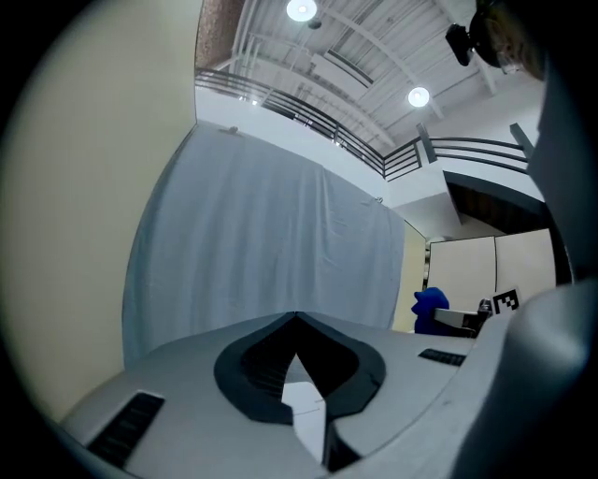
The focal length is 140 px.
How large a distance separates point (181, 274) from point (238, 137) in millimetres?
905

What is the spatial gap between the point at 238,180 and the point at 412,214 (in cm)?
336.0

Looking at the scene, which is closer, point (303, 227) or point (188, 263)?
point (188, 263)

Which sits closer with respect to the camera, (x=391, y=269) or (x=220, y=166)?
(x=220, y=166)

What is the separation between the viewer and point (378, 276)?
99.8 centimetres

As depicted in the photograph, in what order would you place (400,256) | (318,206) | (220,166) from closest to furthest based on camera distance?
1. (220,166)
2. (318,206)
3. (400,256)

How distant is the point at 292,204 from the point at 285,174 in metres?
0.216

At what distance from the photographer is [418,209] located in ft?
7.874

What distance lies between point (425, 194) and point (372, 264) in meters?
2.438

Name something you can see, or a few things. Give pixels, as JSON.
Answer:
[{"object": "cloth", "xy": [430, 307]}]

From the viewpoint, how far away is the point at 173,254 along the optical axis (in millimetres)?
540

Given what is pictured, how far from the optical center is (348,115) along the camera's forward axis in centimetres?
229.7

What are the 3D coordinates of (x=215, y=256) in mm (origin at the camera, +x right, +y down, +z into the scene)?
(-403, 100, 616)

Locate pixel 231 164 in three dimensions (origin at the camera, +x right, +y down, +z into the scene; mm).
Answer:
(-408, -431, 745)

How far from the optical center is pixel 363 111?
2.131 meters

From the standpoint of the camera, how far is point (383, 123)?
218.8 centimetres

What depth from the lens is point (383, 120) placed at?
2130mm

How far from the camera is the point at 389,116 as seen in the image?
2014 mm
